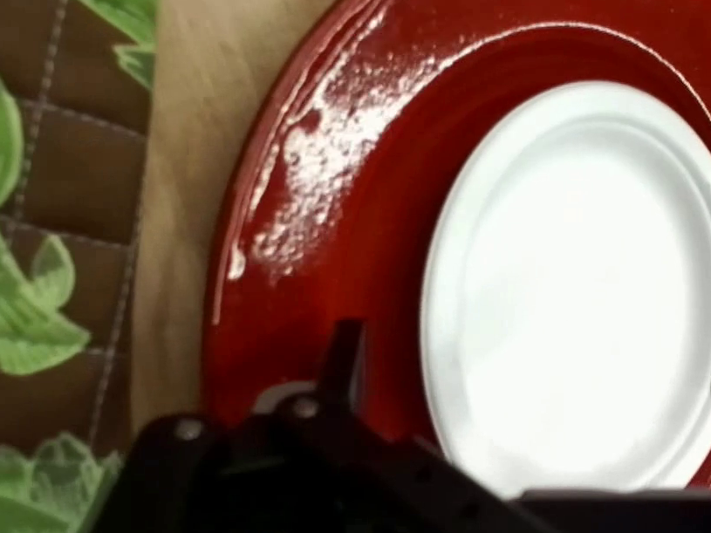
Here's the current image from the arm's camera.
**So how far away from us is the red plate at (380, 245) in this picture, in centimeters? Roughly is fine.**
17 centimeters

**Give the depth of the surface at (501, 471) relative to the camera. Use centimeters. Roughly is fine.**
19 centimeters

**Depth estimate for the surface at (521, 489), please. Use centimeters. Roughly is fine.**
19 centimeters

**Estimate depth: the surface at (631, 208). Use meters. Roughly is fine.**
0.21 meters

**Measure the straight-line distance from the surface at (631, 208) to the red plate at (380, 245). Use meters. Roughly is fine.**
0.09 meters

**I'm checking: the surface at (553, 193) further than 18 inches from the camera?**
no

